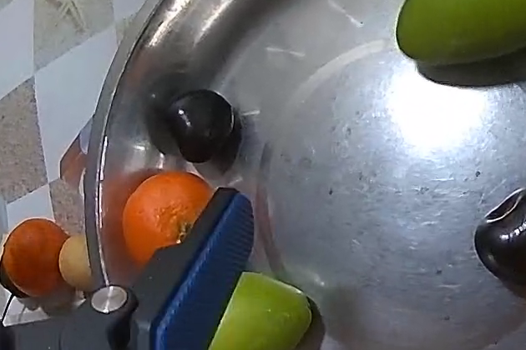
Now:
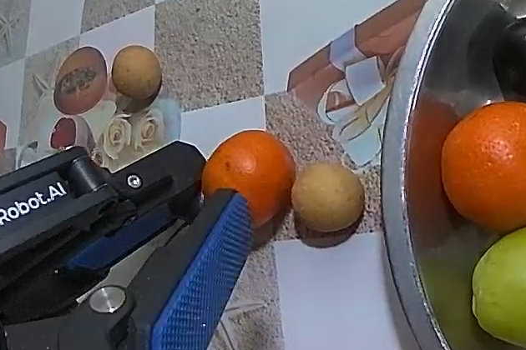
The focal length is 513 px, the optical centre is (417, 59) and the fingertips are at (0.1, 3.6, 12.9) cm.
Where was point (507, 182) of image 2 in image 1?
[153, 245]
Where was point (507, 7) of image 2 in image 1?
[174, 83]
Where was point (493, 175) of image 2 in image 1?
[147, 239]
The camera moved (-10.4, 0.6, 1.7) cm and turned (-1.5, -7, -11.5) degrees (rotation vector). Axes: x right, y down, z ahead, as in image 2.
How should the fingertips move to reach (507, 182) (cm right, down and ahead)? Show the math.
Same point in image 1: (153, 245)
Lens distortion: too large to triangulate
Depth ~ 14.1 cm
Right of the camera = (x - centre x) * depth / focal length = (507 - 417) * 14.1 / 513 = 2.5 cm
Down from the camera = (y - centre y) * depth / focal length = (182 - 59) * 14.1 / 513 = 3.4 cm
Offset = (right, down, depth) - fingertips = (2.5, 3.4, 14.1) - (0.1, 3.6, 12.9) = (2.4, -0.2, 1.2) cm
Is that point where the fingertips would close? maybe
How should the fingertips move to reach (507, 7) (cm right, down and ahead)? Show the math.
Same point in image 1: (174, 83)
Lens distortion: too large to triangulate
Depth ~ 17.6 cm
Right of the camera = (x - centre x) * depth / focal length = (507 - 417) * 17.6 / 513 = 3.1 cm
Down from the camera = (y - centre y) * depth / focal length = (7 - 59) * 17.6 / 513 = -1.8 cm
Offset = (right, down, depth) - fingertips = (3.1, -1.8, 17.6) - (0.1, 3.6, 12.9) = (3.0, -5.4, 4.7) cm
Is that point where the fingertips would close? no
